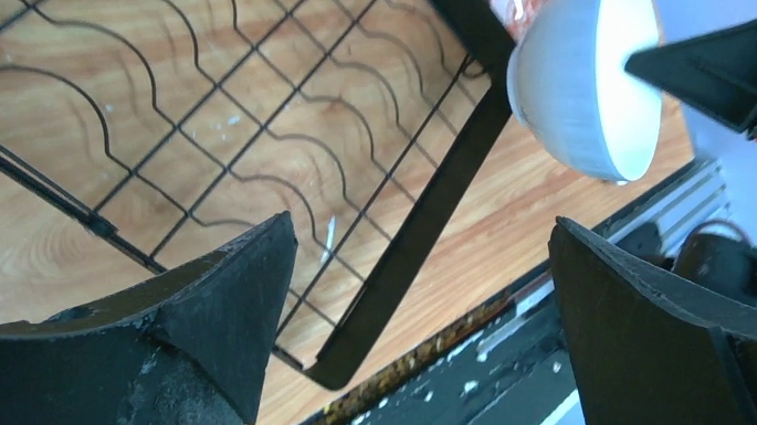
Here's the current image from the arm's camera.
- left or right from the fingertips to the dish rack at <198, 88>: left
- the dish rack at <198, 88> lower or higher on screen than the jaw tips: higher
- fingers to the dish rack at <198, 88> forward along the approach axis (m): 0.152
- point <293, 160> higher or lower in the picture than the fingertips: higher
